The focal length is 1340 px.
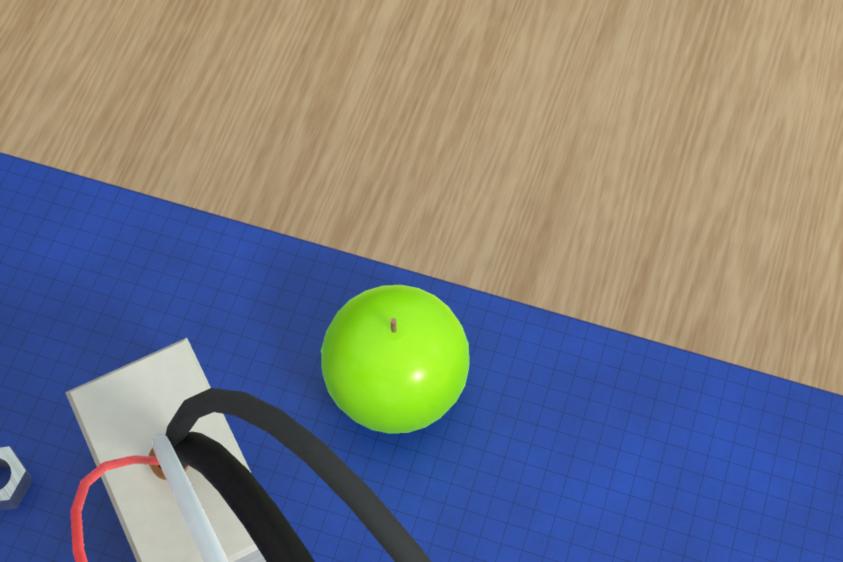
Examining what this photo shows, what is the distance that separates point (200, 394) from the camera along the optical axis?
474 millimetres

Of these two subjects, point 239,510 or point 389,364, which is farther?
point 389,364

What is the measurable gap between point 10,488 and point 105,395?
7.8 centimetres

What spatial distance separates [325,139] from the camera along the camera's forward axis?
1.561 m

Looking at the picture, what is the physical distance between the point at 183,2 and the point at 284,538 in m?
1.302

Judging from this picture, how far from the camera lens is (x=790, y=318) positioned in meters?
1.455

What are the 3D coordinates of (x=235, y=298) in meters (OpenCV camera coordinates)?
(-0.092, 0.009, 0.667)

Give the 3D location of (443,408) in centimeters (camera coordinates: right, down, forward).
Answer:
(1.0, 5.7, 60.2)

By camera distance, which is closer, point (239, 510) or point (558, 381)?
point (239, 510)

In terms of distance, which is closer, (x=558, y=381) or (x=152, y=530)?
(x=152, y=530)

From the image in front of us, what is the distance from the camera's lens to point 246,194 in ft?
5.012

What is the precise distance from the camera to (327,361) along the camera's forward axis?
0.602 meters

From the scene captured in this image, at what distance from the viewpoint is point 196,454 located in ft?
1.670

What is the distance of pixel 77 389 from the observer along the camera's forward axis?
0.574 metres

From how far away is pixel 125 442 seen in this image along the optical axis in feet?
1.849

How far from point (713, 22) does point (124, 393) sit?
4.010 feet

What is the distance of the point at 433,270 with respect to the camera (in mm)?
1483

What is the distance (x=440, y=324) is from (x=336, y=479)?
202 millimetres

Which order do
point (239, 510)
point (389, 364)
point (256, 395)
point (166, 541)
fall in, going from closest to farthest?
point (239, 510), point (166, 541), point (389, 364), point (256, 395)

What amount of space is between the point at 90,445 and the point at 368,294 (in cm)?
13.9

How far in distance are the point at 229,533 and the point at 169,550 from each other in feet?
0.082

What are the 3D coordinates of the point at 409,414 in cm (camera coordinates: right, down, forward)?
(-0.5, 5.9, 59.4)

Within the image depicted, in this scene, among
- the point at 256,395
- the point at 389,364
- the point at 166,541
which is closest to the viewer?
the point at 166,541
